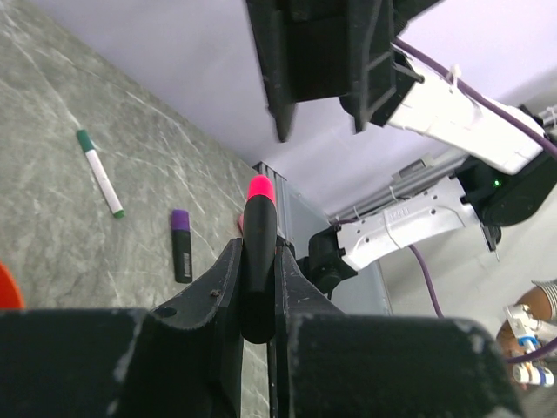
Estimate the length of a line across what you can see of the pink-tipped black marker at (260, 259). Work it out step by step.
Real span ≈ 1.1 cm
Edge pixels: (242, 259), (273, 259)
Span in the image = 273 − 242 = 31 px
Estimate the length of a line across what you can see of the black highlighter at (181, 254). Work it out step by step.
Real span ≈ 10.5 cm
Edge pixels: (179, 210), (183, 283)
Span in the image = √((183 − 179)² + (283 − 210)²) = 73 px
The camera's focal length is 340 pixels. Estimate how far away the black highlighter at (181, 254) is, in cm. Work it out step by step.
Depth = focal length × real span / span in the image = 340 × 10.5 / 73 = 48.9 cm
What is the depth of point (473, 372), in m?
0.031
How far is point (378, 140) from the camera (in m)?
0.773
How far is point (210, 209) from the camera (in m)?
0.569
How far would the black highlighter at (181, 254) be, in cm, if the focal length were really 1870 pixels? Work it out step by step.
Depth = focal length × real span / span in the image = 1870 × 10.5 / 73 = 269.0 cm
